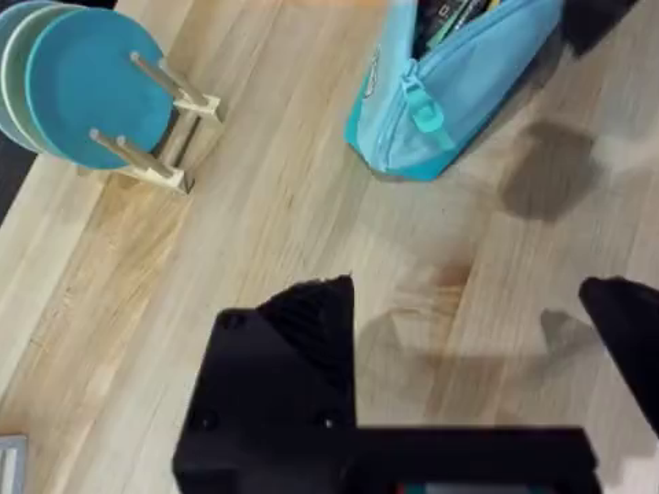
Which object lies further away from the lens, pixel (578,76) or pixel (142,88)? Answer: pixel (142,88)
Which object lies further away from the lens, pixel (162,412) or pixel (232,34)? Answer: pixel (232,34)
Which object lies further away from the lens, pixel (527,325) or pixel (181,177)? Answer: pixel (181,177)
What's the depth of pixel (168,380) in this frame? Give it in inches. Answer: around 14.8 in
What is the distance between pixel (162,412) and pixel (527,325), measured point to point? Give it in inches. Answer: around 10.4 in
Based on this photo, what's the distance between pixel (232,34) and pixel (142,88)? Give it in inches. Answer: around 4.0 in
